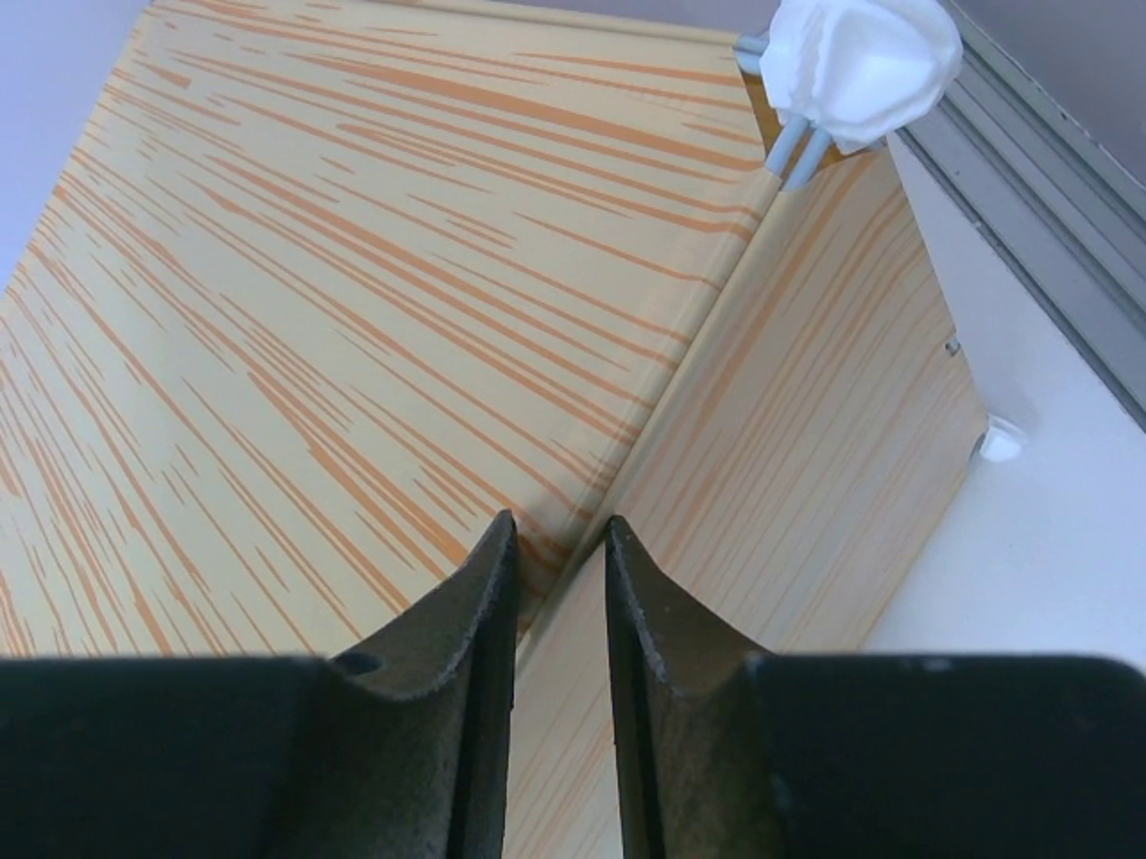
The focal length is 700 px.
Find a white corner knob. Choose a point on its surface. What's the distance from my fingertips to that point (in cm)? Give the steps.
Where the fingertips would meet: pixel (560, 529), depth ~ 14.9 cm
White corner knob: pixel (856, 63), depth ~ 12.3 cm
Ahead = object depth - fingertip depth = 12.3 - 14.9 = -2.6 cm
Right of the fingertips ~ 5.3 cm
Down from the fingertips ~ -8.6 cm
Straight-line distance = sqrt(ahead**2 + right**2 + down**2) = sqrt((-2.6)**2 + 5.3**2 + (-8.6)**2) = 10.4 cm
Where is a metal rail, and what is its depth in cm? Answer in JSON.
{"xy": [1057, 161], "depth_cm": 41.3}
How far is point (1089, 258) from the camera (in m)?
0.388
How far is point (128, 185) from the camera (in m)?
0.323
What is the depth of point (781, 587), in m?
0.245
